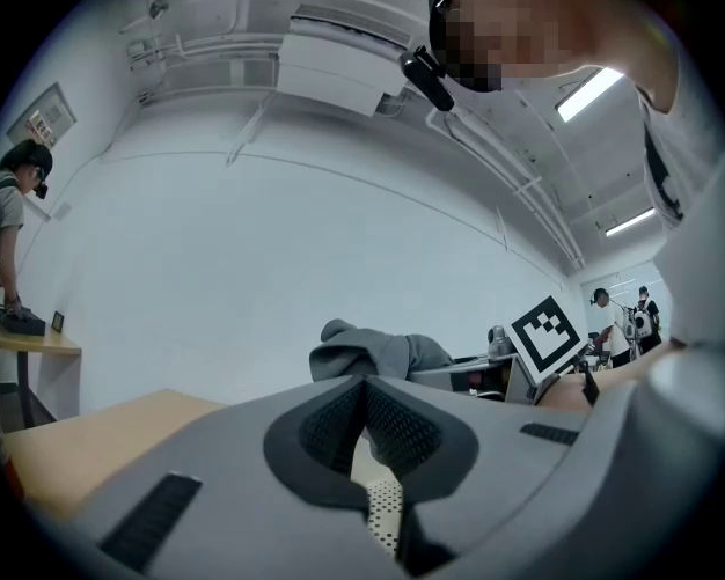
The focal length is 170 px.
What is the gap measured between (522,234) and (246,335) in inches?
135.42

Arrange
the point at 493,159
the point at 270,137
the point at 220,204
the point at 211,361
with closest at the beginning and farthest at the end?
the point at 211,361 < the point at 220,204 < the point at 270,137 < the point at 493,159

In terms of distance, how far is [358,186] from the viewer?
1.110 m

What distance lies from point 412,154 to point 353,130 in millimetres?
649

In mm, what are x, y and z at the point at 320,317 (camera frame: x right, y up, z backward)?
(-198, -131, -804)

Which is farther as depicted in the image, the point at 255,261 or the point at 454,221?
the point at 454,221

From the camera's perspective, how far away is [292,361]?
0.709 meters

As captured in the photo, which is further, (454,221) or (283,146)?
(454,221)

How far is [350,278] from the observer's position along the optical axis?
2.991ft

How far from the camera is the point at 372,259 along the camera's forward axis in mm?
989

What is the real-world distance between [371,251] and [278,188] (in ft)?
2.231

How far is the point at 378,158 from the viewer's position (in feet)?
4.241

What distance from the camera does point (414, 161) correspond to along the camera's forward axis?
1475 millimetres

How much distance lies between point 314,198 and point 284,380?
38.97 inches

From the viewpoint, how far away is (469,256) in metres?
1.339

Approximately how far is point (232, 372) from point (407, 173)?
1851mm

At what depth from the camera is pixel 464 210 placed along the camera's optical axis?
1536mm

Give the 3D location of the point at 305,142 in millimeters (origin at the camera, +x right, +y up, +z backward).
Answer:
(-444, 1133, -1078)

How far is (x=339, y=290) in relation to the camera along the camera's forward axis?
2.871 feet

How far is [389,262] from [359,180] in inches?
26.01

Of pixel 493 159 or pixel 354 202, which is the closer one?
pixel 354 202

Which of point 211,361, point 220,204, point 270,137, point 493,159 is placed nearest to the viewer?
point 211,361

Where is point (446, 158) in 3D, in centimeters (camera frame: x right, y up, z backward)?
(107.0, 169.3, -179.3)
